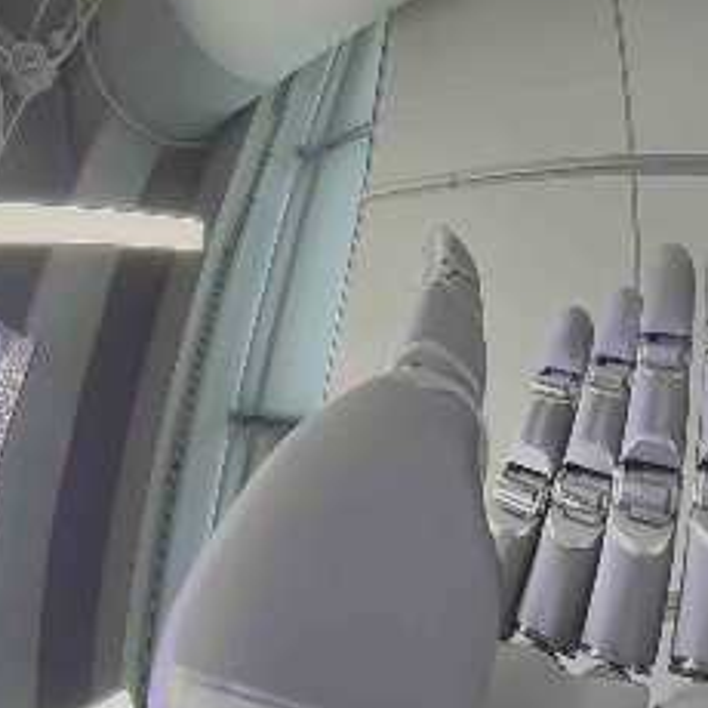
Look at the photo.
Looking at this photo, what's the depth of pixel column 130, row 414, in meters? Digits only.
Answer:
1.889
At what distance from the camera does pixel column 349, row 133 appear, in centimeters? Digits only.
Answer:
207.5
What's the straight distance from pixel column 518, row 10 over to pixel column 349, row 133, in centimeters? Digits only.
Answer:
108.7
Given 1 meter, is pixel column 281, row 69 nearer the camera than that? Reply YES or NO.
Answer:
NO
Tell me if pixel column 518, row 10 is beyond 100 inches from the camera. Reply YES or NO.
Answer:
NO
